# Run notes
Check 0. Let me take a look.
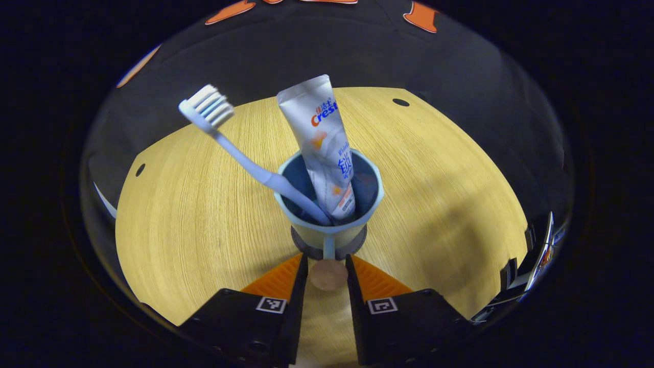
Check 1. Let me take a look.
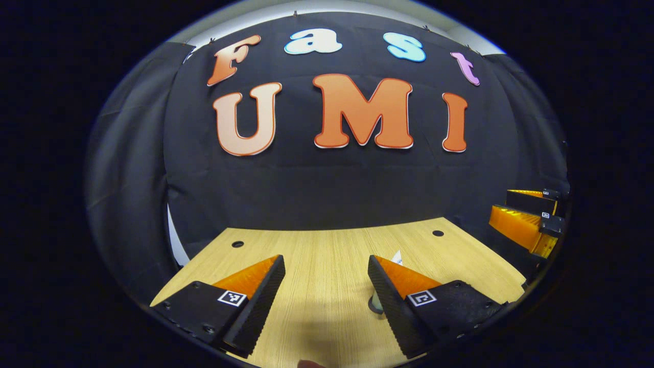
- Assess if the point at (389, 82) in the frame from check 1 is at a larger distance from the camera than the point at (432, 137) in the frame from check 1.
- No
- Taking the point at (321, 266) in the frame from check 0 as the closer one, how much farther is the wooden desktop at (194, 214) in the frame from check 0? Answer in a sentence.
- The depth of the wooden desktop at (194, 214) in the frame from check 0 minus the depth of the point at (321, 266) in the frame from check 0 comes out to 10.9cm.
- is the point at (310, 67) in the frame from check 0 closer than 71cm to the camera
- Yes
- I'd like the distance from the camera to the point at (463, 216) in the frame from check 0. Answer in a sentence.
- By my estimate, the point at (463, 216) in the frame from check 0 is 21.5cm from the camera.
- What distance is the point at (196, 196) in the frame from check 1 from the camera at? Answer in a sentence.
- The camera is separated from the point at (196, 196) in the frame from check 1 by 56.2cm.
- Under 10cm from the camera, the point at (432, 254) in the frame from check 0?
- No
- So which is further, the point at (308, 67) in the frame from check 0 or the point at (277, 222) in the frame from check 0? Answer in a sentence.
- Seen from the camera, of the point at (308, 67) in the frame from check 0 and the point at (277, 222) in the frame from check 0 the further one is the point at (308, 67) in the frame from check 0.
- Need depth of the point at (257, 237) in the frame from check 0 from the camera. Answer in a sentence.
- The point at (257, 237) in the frame from check 0 has a depth from the camera of 21.1cm.
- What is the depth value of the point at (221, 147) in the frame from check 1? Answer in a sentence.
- The z-distance from the camera to the point at (221, 147) in the frame from check 1 is 50.7cm.
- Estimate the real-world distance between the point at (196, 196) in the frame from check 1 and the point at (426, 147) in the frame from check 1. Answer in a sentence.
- Between the point at (196, 196) in the frame from check 1 and the point at (426, 147) in the frame from check 1, the distance is 100.2cm.
